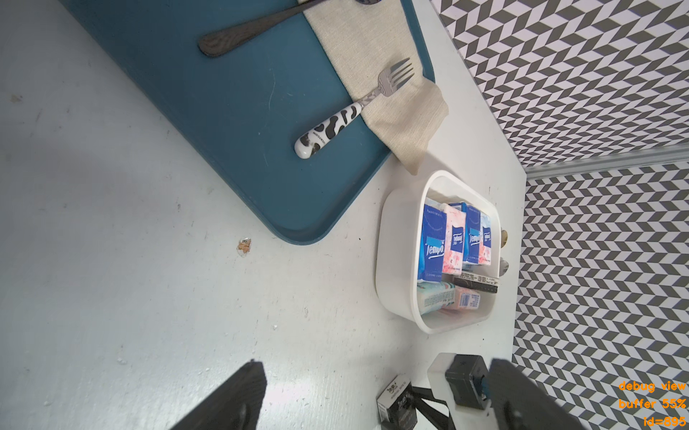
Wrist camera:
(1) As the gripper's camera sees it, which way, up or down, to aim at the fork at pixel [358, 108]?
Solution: In image space, the end effector points at the fork at pixel [358, 108] after moving up.
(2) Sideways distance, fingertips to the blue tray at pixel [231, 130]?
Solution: With respect to the gripper tips, the lateral displacement of the blue tray at pixel [231, 130] is 0.093 meters left.
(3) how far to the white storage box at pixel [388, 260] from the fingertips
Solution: The white storage box at pixel [388, 260] is located 0.174 meters from the end effector's fingertips.
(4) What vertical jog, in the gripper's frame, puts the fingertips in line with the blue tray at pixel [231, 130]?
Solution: Viewed through the wrist-mounted camera, the blue tray at pixel [231, 130] is displaced vertically from the gripper's boresight by 0.067 meters up.
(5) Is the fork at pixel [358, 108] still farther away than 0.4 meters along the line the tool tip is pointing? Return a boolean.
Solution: false
